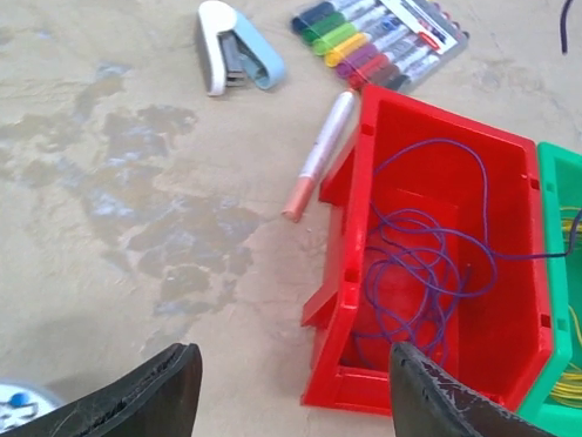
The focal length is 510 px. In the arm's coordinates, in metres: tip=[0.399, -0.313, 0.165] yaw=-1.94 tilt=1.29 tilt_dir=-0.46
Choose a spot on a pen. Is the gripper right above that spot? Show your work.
Pen: pixel (342, 111)
Spot straight below the gripper: (221, 425)
Error right in the image ≈ 0.067 m
Error up in the image ≈ 0.222 m
Image right, in the arm's axes = (cos(yaw), sin(yaw)) = (cos(-1.94), sin(-1.94)) = (-0.361, -0.933)
Image up, in the arm's axes = (-sin(yaw), cos(yaw)) = (0.933, -0.361)
Move = error right · image right + error up · image up = 0.067 · (-0.361, -0.933) + 0.222 · (0.933, -0.361) = (0.183, -0.143) m
New position = tip + move = (0.399, -0.313) + (0.183, -0.143) = (0.582, -0.456) m
Distance to move = √(0.183² + (-0.143)²) = 0.232 m
Lined up (within 0.02 m)? 0.232 ≥ 0.02, so no
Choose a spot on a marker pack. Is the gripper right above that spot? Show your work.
Marker pack: pixel (383, 35)
Spot straight below the gripper: (221, 425)
Error right in the image ≈ 0.103 m
Error up in the image ≈ 0.308 m
Image right, in the arm's axes = (cos(yaw), sin(yaw)) = (cos(-1.94), sin(-1.94)) = (-0.361, -0.933)
Image up, in the arm's axes = (-sin(yaw), cos(yaw)) = (0.933, -0.361)
Move = error right · image right + error up · image up = 0.103 · (-0.361, -0.933) + 0.308 · (0.933, -0.361) = (0.250, -0.207) m
New position = tip + move = (0.399, -0.313) + (0.250, -0.207) = (0.649, -0.520) m
Distance to move = √(0.250² + (-0.207)²) = 0.325 m
Lined up (within 0.02 m)? 0.325 ≥ 0.02, so no
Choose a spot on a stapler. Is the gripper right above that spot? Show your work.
Stapler: pixel (237, 55)
Spot straight below the gripper: (221, 425)
Error right in the image ≈ -0.013 m, ignoring height (the point only appears right of the landing spot because of the viewpoint)
Error up in the image ≈ 0.239 m
Image right, in the arm's axes = (cos(yaw), sin(yaw)) = (cos(-1.94), sin(-1.94)) = (-0.361, -0.933)
Image up, in the arm's axes = (-sin(yaw), cos(yaw)) = (0.933, -0.361)
Move = error right · image right + error up · image up = -0.013 · (-0.361, -0.933) + 0.239 · (0.933, -0.361) = (0.228, -0.074) m
New position = tip + move = (0.399, -0.313) + (0.228, -0.074) = (0.627, -0.387) m
Distance to move = √(0.228² + (-0.074)²) = 0.240 m
Lined up (within 0.02 m)? 0.240 ≥ 0.02, so no
